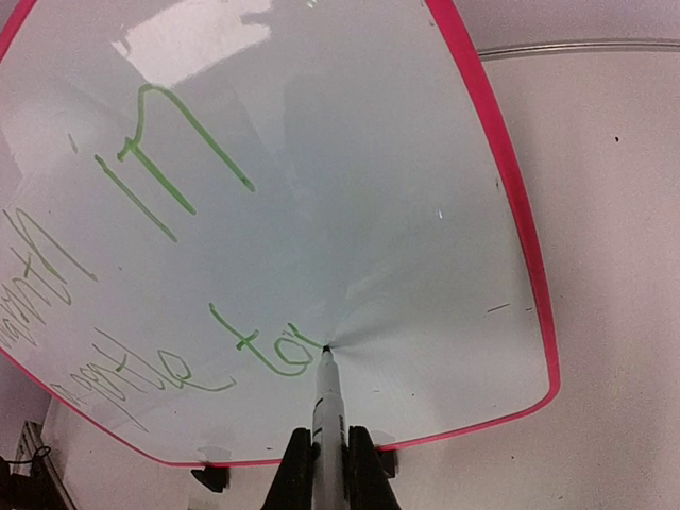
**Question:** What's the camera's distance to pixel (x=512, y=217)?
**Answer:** 10.4 centimetres.

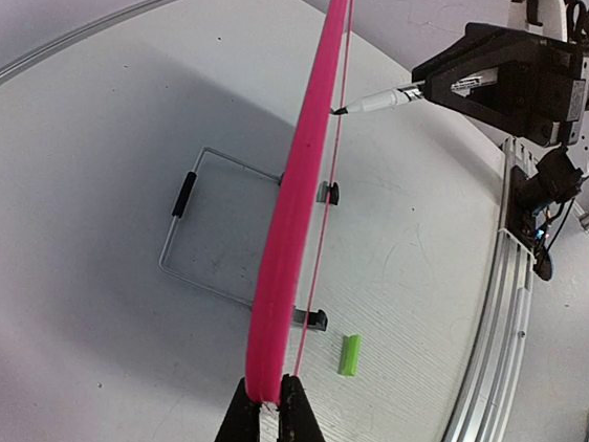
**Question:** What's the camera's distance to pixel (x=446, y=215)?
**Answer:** 50.9 centimetres.

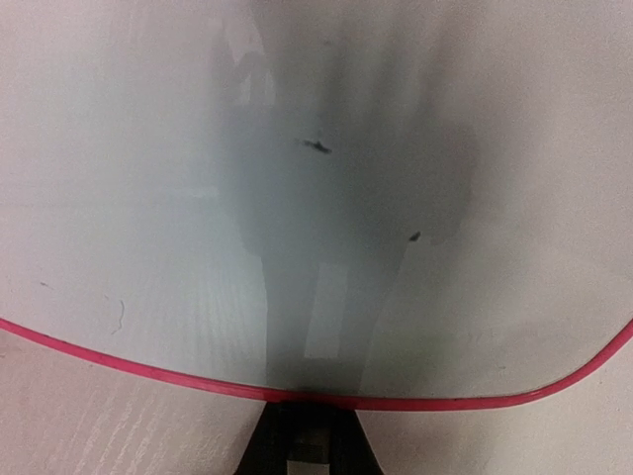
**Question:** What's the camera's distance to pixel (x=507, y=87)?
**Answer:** 7.8 centimetres.

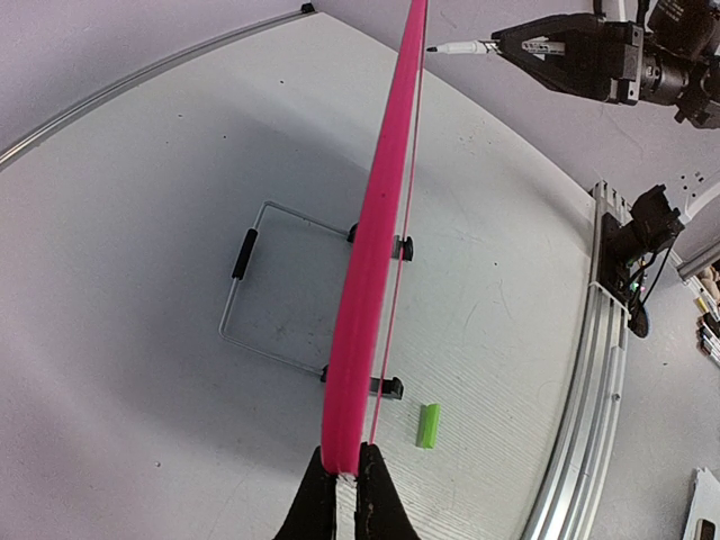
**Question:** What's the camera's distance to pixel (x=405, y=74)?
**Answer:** 9.6 centimetres.

